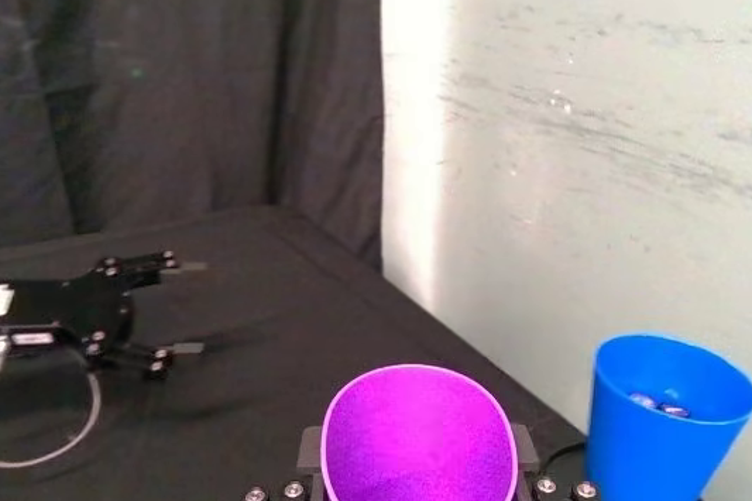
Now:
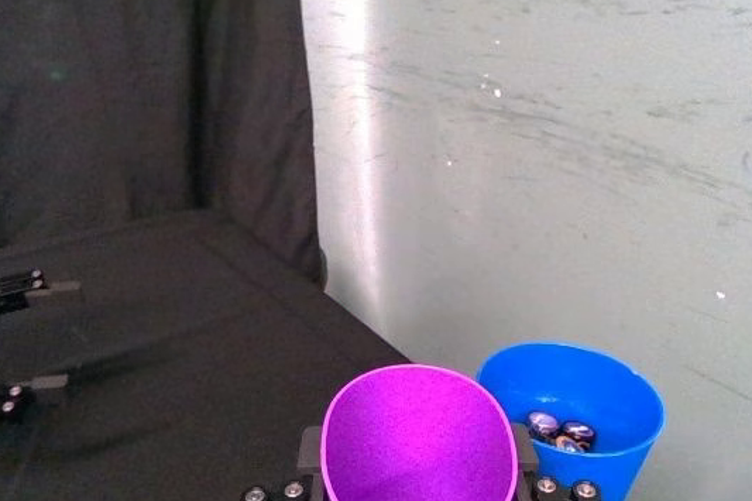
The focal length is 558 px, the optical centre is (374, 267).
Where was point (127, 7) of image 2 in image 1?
[225, 16]
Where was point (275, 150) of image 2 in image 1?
[347, 152]
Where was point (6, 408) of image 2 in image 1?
[154, 368]
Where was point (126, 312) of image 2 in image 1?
[218, 295]
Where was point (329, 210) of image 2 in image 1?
[386, 212]
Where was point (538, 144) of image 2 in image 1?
[605, 159]
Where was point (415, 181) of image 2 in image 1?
[477, 188]
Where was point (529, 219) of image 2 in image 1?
[591, 230]
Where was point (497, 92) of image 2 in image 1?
[567, 108]
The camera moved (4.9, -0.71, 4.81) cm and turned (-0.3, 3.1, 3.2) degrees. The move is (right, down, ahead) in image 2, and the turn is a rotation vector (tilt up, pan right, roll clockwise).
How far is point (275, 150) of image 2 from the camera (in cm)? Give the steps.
In image 1: (347, 152)
Lens distortion: small
With the camera's turn undone = (347, 152) rotated by (0.3, -3.1, -3.2) degrees = (310, 151)
Shift in x = 310 - 275 = 35 px
Pixels from centre = 310 - 374 = -64 px
Depth = (focal length * move right - pixels from centre * move ahead) / shift = (558 * 4.9 - (-64) * 4.81) / 35 = (2734.2 - (-307.84)) / 35 = 3042.04 / 35 = 86.9 cm
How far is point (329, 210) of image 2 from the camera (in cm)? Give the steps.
In image 1: (386, 212)
Lens distortion: small
With the camera's turn undone = (386, 212) rotated by (0.3, -3.1, -3.2) degrees = (353, 209)
Shift in x = 353 - 329 = 24 px
Pixels from centre = 353 - 374 = -21 px
Depth = (focal length * move right - pixels from centre * move ahead) / shift = (558 * 4.9 - (-21) * 4.81) / 24 = (2734.2 - (-101.01)) / 24 = 2835.21 / 24 = 118.1 cm
